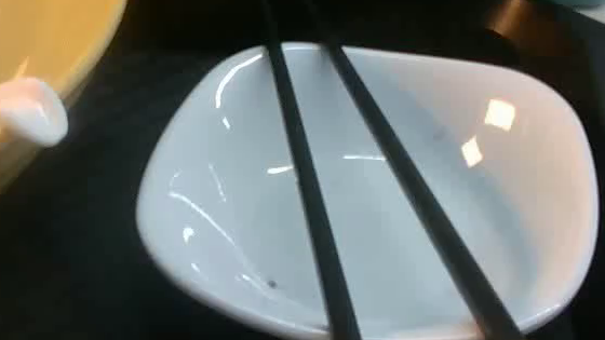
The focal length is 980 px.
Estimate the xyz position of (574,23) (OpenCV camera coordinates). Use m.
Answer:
(0.089, -0.048, 0.329)

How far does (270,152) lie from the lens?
0.28 metres

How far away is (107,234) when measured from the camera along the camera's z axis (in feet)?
0.91

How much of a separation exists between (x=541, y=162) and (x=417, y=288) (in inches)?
1.89

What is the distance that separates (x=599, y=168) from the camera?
27.4 cm

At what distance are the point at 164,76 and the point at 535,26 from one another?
130mm

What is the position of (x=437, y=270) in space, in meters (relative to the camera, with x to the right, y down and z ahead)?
(0.035, 0.027, 0.260)

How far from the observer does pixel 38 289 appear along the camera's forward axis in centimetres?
26.1

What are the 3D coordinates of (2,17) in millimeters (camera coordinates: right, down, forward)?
(-93, -47, 300)

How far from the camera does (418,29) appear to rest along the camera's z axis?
1.170 ft

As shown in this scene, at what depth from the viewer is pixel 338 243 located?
0.27 meters

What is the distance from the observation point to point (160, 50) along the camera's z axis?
34.5cm

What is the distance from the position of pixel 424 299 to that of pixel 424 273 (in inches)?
0.42

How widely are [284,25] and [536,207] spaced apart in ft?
0.43

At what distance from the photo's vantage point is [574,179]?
0.829 ft

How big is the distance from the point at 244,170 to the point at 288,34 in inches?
3.56

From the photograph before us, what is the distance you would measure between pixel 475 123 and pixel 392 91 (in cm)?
2.7

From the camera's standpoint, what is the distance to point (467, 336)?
219 mm
